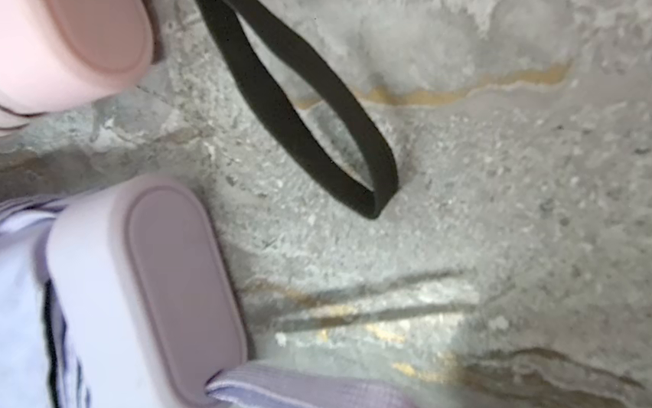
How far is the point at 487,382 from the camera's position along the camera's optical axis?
0.10 metres

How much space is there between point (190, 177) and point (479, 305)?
0.08 metres

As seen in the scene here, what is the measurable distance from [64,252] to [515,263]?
91 millimetres

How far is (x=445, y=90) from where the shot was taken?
3.70 inches

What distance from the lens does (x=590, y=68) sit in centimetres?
7.8

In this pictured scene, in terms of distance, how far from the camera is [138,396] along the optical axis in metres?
0.12

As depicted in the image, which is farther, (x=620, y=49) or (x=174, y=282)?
(x=174, y=282)

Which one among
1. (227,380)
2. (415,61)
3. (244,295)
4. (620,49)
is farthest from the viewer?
(244,295)

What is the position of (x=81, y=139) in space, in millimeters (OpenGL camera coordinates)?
(-66, 18, -160)

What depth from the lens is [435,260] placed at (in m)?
0.10

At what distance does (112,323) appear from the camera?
0.378 feet

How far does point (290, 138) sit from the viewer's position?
0.349 feet

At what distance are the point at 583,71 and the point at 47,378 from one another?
124mm

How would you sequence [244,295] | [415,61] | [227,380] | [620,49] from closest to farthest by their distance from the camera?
[620,49] < [415,61] < [227,380] < [244,295]

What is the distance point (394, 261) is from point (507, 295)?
2.5 centimetres

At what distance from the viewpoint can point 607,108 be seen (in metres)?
0.08

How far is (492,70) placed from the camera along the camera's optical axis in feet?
0.29

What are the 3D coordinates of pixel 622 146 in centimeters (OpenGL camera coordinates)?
(5.0, 0.9, -7.8)

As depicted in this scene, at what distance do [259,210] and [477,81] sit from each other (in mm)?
61

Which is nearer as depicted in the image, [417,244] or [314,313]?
[417,244]

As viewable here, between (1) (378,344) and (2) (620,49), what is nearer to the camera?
(2) (620,49)

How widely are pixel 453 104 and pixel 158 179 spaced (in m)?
0.07

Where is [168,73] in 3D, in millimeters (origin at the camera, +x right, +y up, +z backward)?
(-37, 31, -134)
